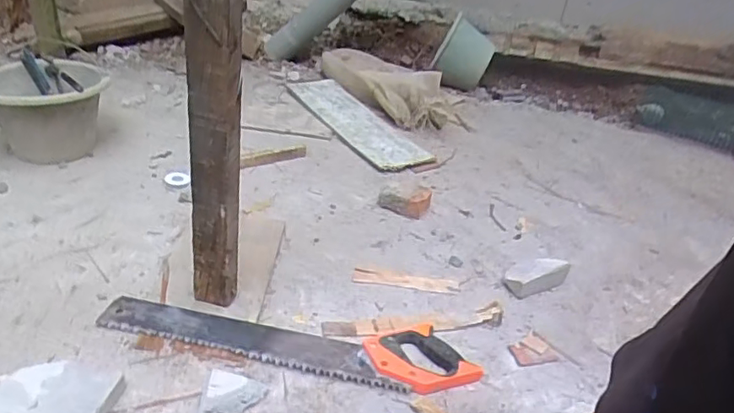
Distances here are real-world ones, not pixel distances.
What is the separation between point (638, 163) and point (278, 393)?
1.204 m

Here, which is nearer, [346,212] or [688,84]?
[346,212]

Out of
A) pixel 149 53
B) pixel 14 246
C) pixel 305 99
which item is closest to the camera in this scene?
pixel 14 246

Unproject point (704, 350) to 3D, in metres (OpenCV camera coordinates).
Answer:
(0.169, 0.072, 0.297)

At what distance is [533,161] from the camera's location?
4.967ft

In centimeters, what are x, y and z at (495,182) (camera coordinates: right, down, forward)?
(29.9, -5.5, 137.2)

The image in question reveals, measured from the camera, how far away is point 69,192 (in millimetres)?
1128

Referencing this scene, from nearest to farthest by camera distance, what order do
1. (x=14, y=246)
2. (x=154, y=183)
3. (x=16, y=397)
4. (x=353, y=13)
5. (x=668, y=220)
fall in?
(x=16, y=397) < (x=14, y=246) < (x=154, y=183) < (x=668, y=220) < (x=353, y=13)

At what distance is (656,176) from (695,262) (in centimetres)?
35.2

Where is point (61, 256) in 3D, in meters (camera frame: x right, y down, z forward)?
(-0.520, 0.085, 0.985)

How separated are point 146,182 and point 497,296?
73.7 cm

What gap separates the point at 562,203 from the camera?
4.387ft

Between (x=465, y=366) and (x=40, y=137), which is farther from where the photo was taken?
(x=40, y=137)

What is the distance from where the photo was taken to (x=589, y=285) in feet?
3.542

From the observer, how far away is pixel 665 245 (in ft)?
4.133

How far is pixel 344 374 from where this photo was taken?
0.820 metres

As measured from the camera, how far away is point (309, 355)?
839mm

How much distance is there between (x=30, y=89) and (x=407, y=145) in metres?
0.851

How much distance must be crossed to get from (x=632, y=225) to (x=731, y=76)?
950 millimetres

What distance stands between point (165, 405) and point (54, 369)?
0.151 meters

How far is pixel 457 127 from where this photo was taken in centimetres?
161.3

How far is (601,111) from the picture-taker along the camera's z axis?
1947 mm

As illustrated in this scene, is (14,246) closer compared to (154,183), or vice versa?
(14,246)
